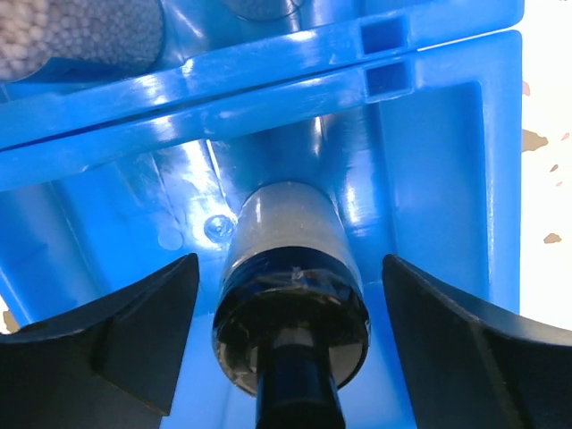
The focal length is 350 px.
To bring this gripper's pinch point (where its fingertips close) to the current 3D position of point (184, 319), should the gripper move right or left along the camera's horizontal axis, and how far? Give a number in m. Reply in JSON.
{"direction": "left", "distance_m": 0.039}

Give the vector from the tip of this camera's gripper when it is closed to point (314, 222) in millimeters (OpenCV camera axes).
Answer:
(11, -17, 11)

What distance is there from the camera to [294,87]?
0.10m

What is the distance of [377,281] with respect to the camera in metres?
0.24

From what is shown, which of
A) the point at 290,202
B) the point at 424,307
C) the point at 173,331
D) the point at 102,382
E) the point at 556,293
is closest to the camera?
the point at 102,382

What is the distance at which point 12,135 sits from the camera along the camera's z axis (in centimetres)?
9.8

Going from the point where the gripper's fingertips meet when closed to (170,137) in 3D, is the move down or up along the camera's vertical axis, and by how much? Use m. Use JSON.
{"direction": "up", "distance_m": 0.041}

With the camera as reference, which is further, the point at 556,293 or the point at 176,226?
the point at 556,293

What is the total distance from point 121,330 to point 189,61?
0.07m

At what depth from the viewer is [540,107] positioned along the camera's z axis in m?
0.21

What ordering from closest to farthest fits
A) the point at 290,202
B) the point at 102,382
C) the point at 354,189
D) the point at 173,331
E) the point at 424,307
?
the point at 102,382 < the point at 424,307 < the point at 173,331 < the point at 290,202 < the point at 354,189

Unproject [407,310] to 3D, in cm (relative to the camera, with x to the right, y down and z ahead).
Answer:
(3.7, 2.9, 11.3)

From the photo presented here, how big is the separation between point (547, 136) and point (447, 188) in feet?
0.45

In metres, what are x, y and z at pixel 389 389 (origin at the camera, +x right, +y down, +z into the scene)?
(0.044, 0.078, 0.161)

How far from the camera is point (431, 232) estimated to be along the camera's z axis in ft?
0.50

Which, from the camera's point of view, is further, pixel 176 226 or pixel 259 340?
pixel 176 226

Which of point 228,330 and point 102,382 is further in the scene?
point 228,330

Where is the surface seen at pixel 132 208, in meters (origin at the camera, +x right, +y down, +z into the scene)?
(-0.101, -0.007, 0.221)

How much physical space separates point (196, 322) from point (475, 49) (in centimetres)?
22.3

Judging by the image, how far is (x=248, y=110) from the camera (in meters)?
0.10

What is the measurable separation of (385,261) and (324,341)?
4.5cm

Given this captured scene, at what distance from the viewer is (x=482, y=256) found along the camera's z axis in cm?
11.7

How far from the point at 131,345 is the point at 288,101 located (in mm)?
77

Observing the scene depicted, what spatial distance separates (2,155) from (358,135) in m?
0.17

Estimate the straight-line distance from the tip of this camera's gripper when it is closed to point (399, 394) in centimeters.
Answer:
7.9

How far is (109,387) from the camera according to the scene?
80mm

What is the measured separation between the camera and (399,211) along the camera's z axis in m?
0.20
